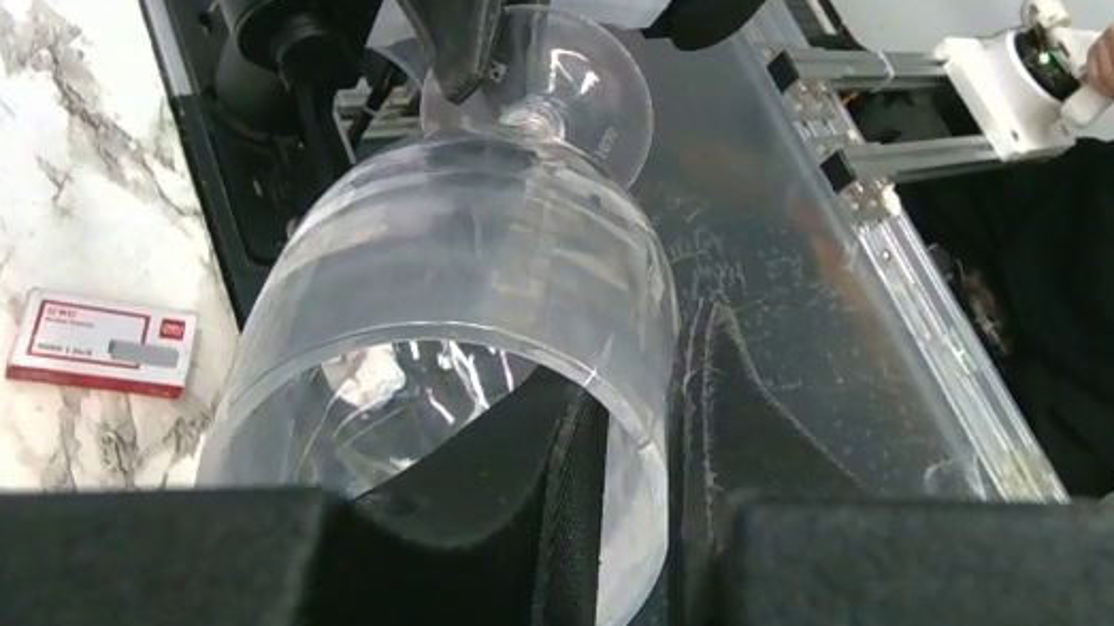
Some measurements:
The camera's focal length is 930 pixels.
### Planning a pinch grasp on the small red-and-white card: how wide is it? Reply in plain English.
Looks like 40 millimetres.

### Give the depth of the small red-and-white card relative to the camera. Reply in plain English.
About 408 millimetres.

